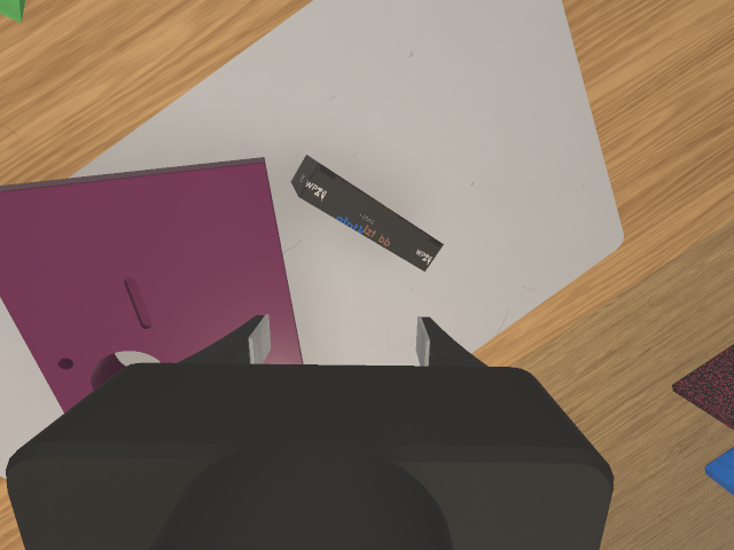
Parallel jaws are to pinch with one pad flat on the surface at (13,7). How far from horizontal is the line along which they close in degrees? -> around 64°
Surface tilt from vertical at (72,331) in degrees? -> around 90°
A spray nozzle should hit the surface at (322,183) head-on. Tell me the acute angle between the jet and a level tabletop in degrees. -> around 90°
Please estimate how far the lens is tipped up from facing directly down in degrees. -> around 27°
